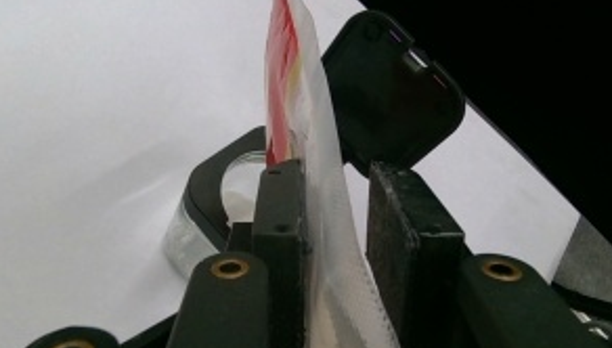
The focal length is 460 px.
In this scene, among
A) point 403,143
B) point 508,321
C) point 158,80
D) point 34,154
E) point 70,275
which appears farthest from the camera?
point 158,80

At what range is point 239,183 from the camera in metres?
0.23

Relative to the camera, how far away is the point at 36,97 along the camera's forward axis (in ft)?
0.96

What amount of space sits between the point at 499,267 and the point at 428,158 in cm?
34.8

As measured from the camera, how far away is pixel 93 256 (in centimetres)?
26.0

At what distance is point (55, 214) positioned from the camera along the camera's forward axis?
26.2 centimetres

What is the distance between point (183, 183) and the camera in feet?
1.00

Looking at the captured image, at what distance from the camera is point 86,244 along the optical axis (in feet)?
0.86

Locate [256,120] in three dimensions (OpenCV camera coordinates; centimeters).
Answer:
(-3.9, -4.2, 35.8)

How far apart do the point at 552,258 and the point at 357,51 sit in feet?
1.03

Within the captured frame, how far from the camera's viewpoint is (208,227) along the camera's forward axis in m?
0.21

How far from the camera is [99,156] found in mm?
291

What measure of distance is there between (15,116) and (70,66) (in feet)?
0.18

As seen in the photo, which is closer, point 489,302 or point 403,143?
point 489,302

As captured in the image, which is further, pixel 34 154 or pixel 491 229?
pixel 491 229

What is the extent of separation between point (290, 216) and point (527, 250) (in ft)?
1.28

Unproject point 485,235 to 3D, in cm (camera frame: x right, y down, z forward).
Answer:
(15.6, 5.4, 39.9)

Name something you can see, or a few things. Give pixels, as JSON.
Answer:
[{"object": "small clear jar", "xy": [208, 202]}, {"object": "pouch", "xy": [319, 151]}]
